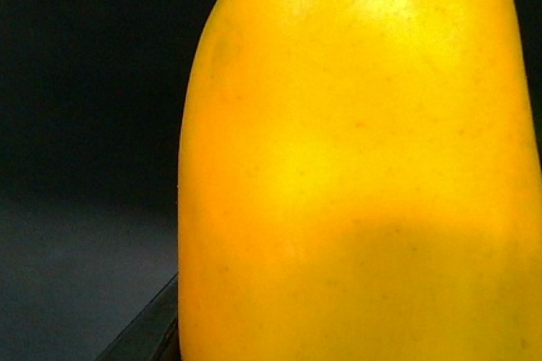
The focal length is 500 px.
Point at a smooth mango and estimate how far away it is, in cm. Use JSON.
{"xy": [369, 304], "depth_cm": 6.1}
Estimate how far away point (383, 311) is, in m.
0.06
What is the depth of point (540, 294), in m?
0.07
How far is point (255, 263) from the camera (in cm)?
6.3
